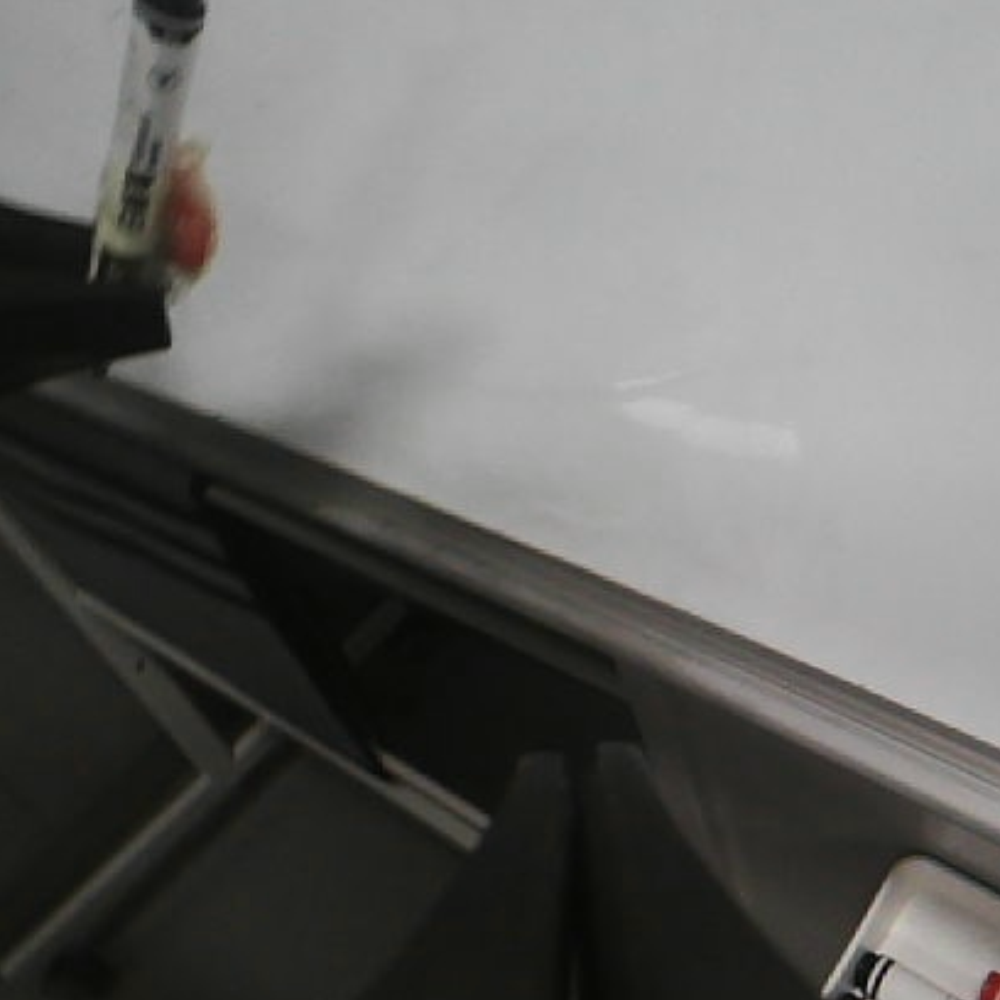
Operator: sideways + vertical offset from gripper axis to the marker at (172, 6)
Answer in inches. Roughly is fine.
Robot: You'd move 3 inches to the left and 3 inches up.
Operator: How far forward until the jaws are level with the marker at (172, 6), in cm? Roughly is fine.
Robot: Still 17 centimetres.
